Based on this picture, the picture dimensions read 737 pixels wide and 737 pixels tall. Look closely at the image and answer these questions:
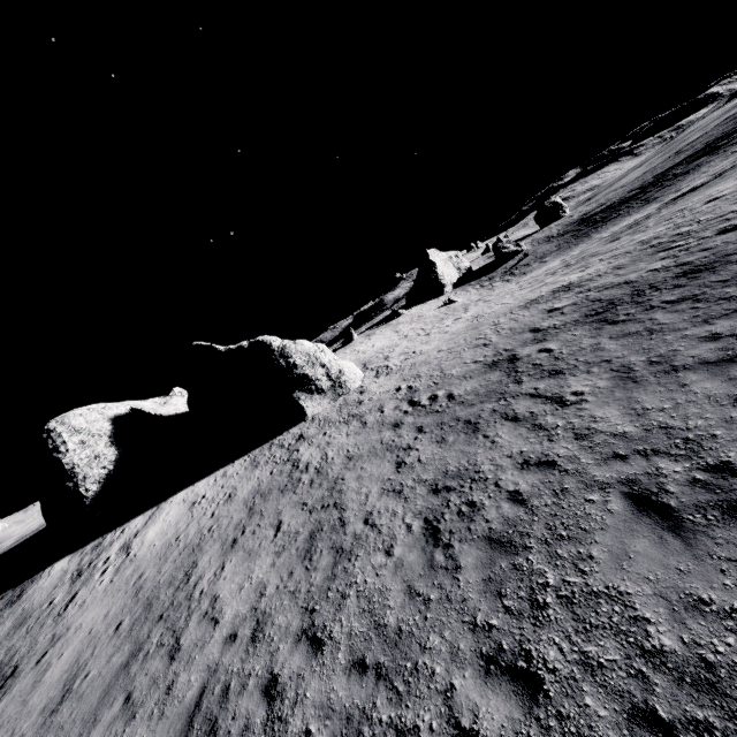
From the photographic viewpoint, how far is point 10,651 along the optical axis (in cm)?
1400

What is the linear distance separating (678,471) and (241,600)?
10.2 metres

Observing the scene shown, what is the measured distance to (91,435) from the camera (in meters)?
21.1

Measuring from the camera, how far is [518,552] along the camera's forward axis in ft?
20.7

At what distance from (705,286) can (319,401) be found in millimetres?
18258

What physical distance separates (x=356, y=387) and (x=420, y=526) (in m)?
15.8

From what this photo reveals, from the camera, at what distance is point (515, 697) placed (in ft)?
14.8

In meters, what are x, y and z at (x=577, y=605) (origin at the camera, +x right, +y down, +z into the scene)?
(2.84, 3.22, 5.02)

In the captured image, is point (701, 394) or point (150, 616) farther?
point (150, 616)

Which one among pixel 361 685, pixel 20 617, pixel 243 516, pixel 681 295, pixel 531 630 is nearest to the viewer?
pixel 531 630

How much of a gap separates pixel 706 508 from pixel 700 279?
904 centimetres

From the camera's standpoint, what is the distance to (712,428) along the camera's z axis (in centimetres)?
619

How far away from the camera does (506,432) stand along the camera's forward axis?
32.2 feet

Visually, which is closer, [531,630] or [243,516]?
[531,630]

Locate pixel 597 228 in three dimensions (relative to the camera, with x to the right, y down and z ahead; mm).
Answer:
(26169, -16018, 42188)

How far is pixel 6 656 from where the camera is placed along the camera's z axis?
13.8 metres

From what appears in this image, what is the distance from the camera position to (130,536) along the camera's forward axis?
18.4 meters

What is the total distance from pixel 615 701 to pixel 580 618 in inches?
37.3

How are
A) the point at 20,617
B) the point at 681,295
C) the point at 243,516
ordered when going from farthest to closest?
the point at 20,617
the point at 243,516
the point at 681,295

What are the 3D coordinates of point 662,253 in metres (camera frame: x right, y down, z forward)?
(12.06, -4.70, 15.11)

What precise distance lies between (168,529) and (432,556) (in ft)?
49.0

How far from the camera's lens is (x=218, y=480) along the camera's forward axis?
19.9 m

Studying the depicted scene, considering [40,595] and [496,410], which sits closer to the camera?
[496,410]
